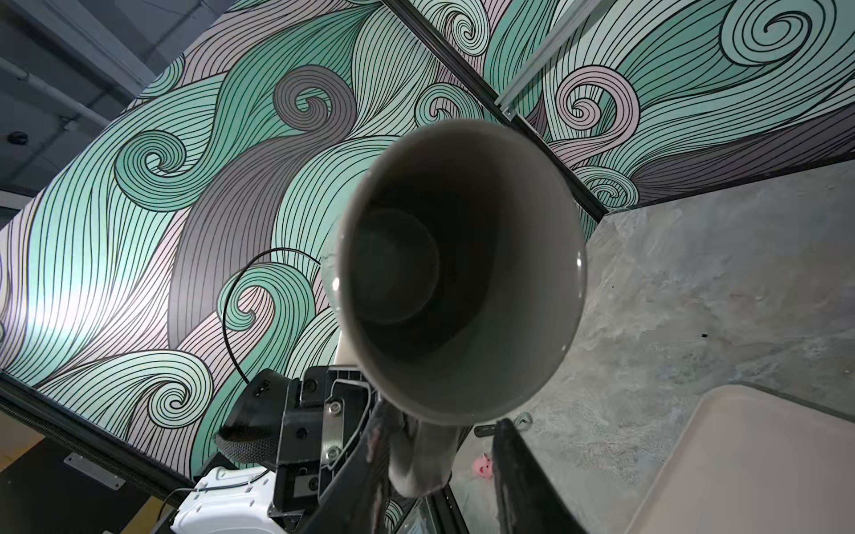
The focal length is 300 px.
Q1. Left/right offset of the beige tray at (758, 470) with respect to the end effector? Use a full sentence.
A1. I need to move sideways to line up with the beige tray at (758, 470), and the move is 30.2 centimetres to the right.

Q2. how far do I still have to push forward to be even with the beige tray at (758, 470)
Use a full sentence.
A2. Moving straight along its axis, the tool tip reaches the level of the beige tray at (758, 470) after 11.1 centimetres.

